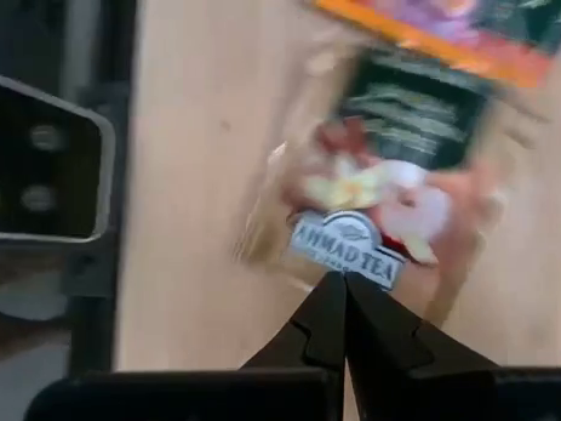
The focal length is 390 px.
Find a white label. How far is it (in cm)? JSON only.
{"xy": [339, 243], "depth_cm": 11.2}
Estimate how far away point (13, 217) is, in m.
0.106
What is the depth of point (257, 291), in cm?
12.1
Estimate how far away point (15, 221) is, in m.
0.106
